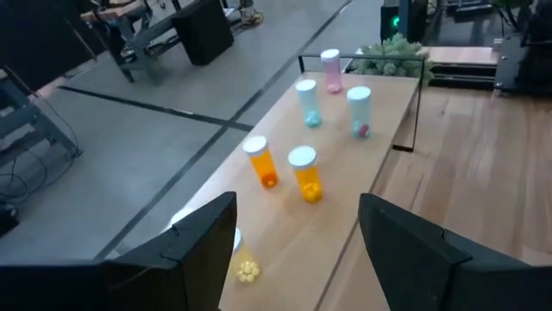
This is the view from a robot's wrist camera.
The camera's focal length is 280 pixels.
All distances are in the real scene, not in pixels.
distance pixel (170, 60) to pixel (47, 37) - 172 cm
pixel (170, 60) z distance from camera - 358 cm
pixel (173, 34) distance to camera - 339 cm
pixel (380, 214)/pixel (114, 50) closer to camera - pixel (380, 214)
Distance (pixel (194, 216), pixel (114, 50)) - 386 cm
